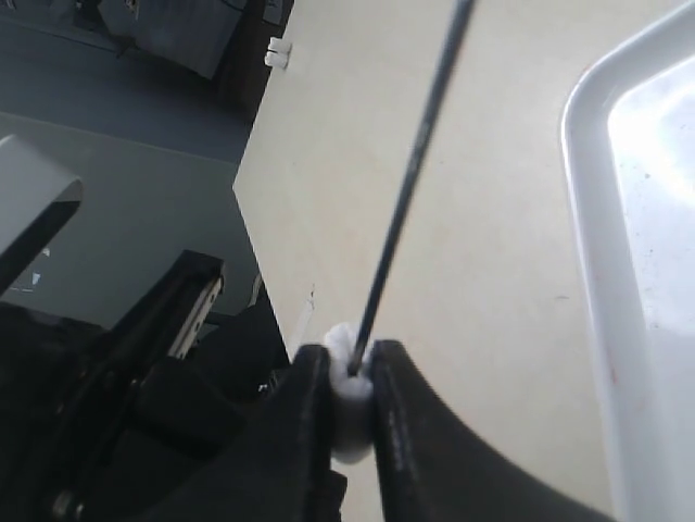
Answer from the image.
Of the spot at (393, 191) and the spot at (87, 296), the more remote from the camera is the spot at (87, 296).
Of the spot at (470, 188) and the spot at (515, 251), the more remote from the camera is the spot at (470, 188).
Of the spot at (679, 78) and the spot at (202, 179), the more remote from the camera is the spot at (202, 179).
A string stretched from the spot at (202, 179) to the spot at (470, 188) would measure 1.37 metres.
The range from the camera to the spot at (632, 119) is 0.22 metres.
